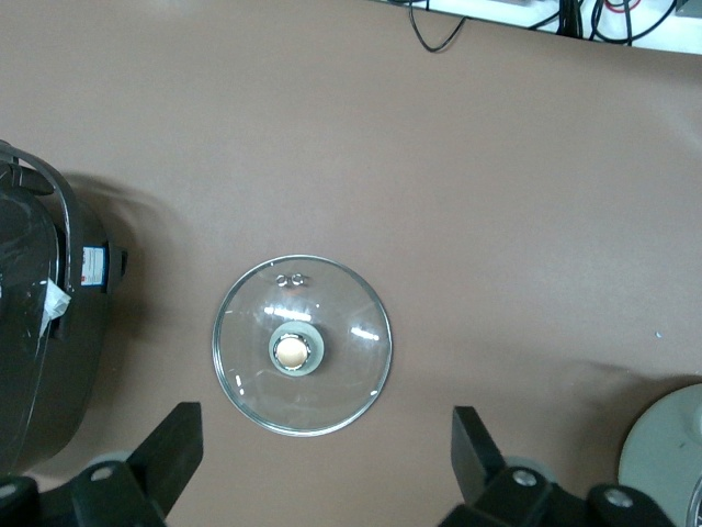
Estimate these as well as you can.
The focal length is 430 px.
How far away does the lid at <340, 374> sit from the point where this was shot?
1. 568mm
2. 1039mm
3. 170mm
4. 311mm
1. 568mm
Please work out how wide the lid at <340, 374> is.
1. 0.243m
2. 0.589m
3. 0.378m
1. 0.243m
